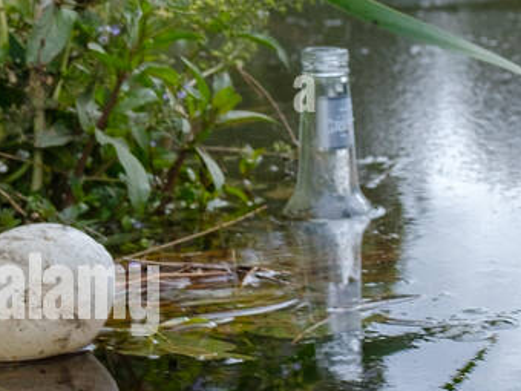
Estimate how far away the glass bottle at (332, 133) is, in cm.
344.7
